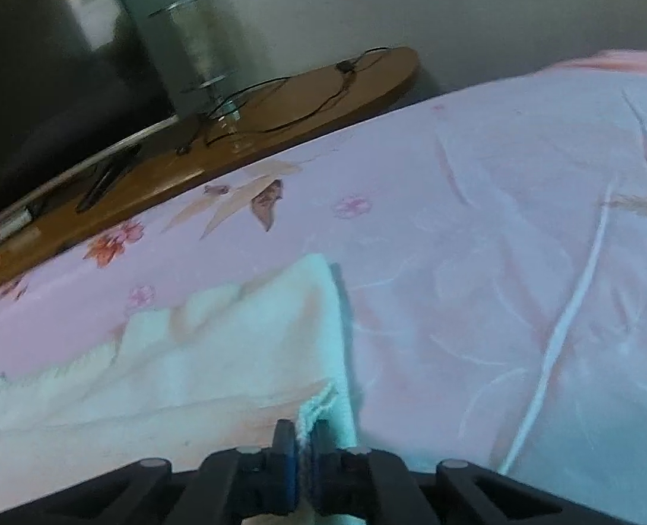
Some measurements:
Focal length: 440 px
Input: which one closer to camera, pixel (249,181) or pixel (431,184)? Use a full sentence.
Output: Of the two, pixel (249,181) and pixel (431,184), the one nearest the camera is pixel (431,184).
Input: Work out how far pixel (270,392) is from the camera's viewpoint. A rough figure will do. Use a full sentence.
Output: Pixel (270,392) is at a depth of 17 cm.
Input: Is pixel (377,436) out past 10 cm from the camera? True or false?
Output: True.
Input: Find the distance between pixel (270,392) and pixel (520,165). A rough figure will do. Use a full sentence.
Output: In the real scene, pixel (270,392) and pixel (520,165) are separated by 22 cm, point to point.
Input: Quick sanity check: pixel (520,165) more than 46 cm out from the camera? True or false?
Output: False.
